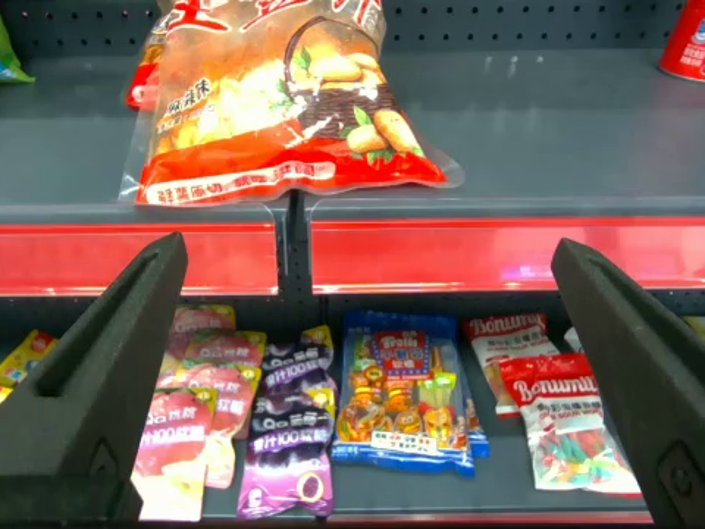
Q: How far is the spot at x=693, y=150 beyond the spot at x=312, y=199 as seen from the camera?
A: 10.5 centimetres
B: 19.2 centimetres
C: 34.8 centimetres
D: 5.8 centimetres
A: D: 5.8 centimetres
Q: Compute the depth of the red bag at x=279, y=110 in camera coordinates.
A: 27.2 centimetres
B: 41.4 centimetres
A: A: 27.2 centimetres
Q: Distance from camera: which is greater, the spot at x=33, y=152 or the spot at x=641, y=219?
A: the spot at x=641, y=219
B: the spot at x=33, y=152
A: B: the spot at x=33, y=152
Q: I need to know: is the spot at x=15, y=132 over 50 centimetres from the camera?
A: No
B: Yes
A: A: No
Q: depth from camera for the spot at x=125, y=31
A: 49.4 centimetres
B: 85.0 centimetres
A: A: 49.4 centimetres
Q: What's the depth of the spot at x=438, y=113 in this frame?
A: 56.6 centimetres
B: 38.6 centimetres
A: B: 38.6 centimetres
